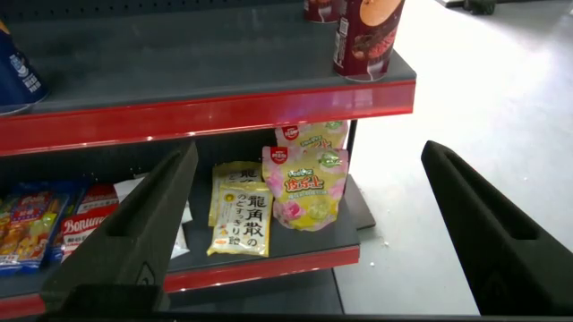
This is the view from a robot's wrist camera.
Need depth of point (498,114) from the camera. 5.8 feet
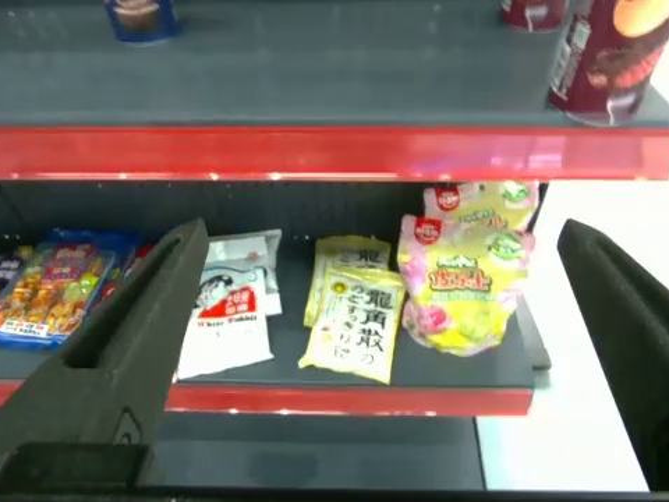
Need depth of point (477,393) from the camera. 2.1 feet
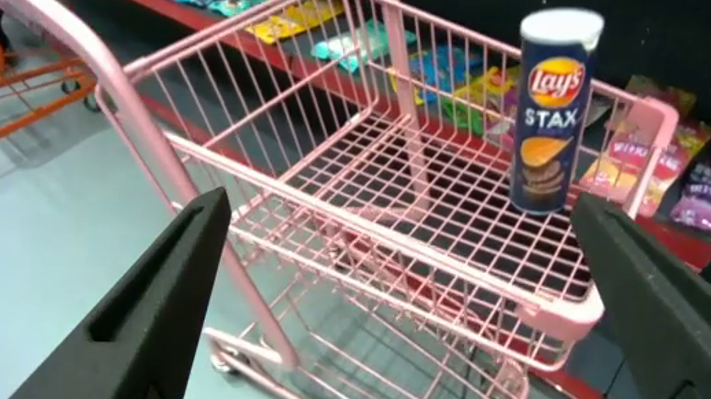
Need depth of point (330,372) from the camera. 3.1 feet
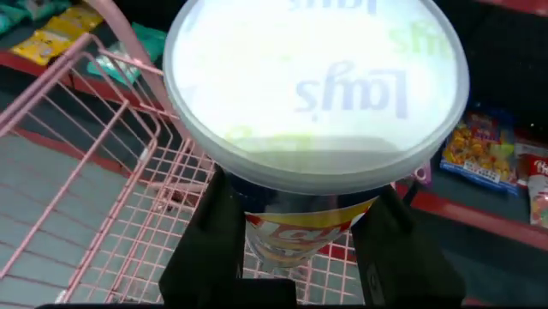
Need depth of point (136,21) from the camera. 2.6 feet
